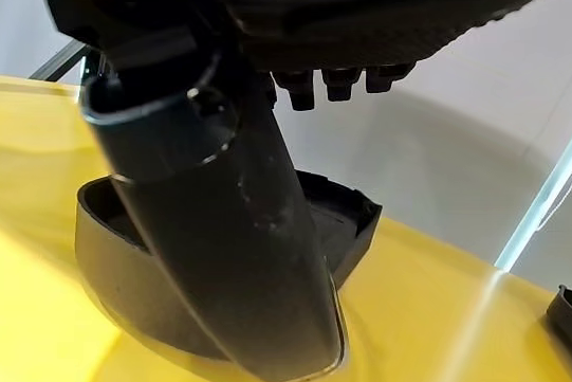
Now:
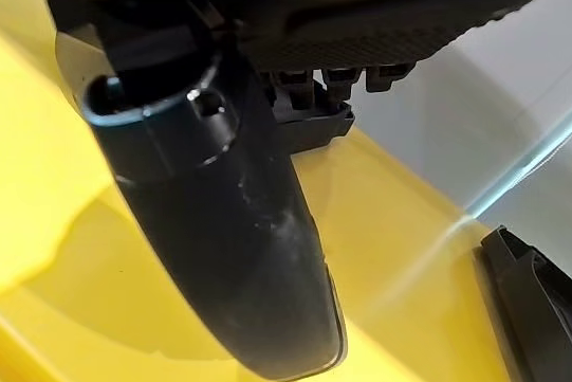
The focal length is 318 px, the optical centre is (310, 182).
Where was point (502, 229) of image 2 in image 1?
[564, 290]
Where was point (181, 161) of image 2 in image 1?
on the gripper
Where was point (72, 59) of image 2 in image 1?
moved
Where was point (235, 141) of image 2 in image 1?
on the gripper
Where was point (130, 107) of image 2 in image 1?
on the gripper
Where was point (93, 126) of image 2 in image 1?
on the gripper
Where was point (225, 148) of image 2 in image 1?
on the gripper
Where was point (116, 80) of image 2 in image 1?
on the gripper
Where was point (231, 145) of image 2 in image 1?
on the gripper
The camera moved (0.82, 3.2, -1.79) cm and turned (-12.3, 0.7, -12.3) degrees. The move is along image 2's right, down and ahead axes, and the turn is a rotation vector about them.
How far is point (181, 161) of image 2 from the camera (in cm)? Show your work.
In image 1: it moves with the camera, so can't triangulate
Depth ≈ 5.4 cm
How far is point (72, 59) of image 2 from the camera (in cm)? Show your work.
In image 1: it moved, so can't triangulate
Depth ≈ 5.3 cm
